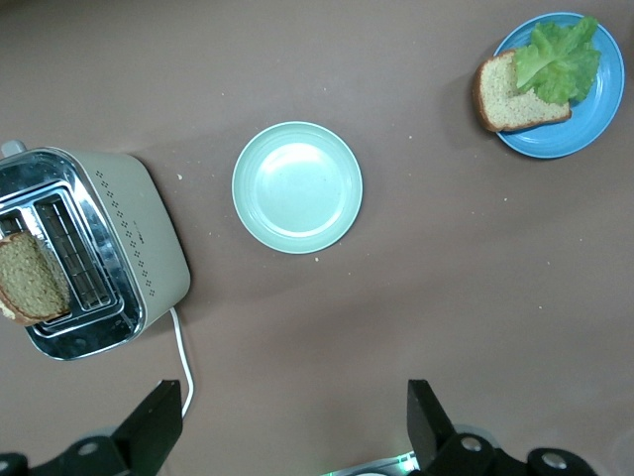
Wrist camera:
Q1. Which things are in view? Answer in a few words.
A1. Toaster, bread, lettuce, two plates, white cord, gripper fingers

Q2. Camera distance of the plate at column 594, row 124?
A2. The picture puts the plate at column 594, row 124 at a depth of 56.5 cm.

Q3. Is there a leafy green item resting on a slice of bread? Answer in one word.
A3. Yes

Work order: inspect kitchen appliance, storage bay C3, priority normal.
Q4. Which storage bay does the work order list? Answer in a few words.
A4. Bay C3

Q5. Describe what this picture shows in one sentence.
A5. A robot gripper's view looks down on a table with a toaster, an empty pale green plate, and a blue plate with bread and lettuce.

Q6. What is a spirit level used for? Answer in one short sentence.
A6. It checks whether a surface is horizontal or vertical.

